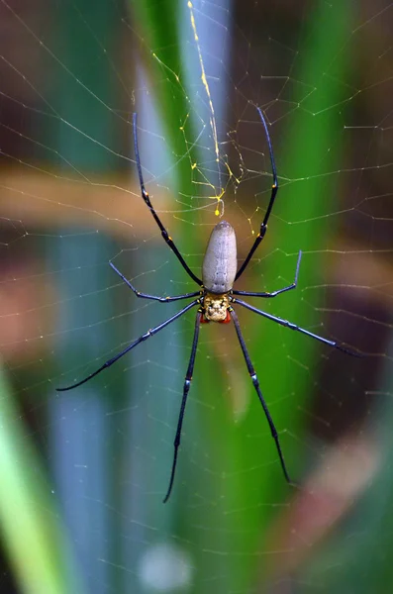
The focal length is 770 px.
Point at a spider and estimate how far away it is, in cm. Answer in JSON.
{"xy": [215, 299], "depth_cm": 29.6}
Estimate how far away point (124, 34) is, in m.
0.277
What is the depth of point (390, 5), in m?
0.289
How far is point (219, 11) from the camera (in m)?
0.286
